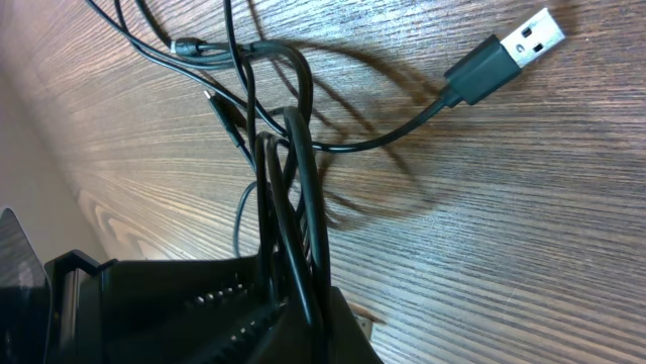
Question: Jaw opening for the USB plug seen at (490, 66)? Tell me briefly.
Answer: About 1.4 centimetres across.

